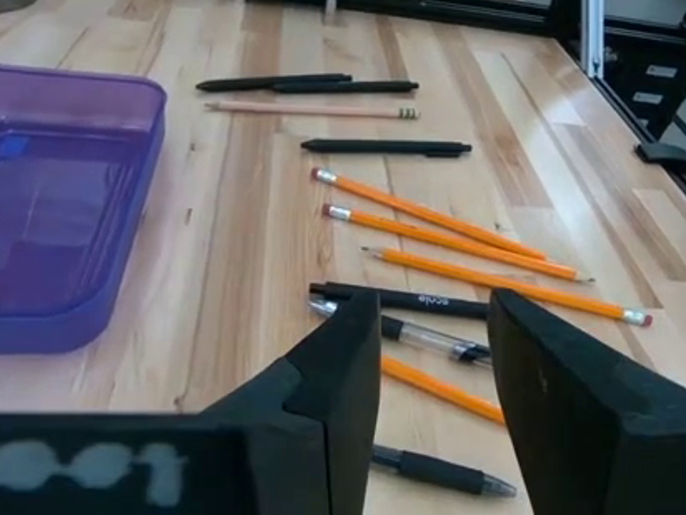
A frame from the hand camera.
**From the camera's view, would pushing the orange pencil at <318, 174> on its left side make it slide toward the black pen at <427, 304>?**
yes

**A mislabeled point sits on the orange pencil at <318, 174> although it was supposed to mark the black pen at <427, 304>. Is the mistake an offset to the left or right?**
left

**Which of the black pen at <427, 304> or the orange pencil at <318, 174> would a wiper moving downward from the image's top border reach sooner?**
the orange pencil

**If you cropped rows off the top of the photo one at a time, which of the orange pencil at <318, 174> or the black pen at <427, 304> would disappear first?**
the orange pencil

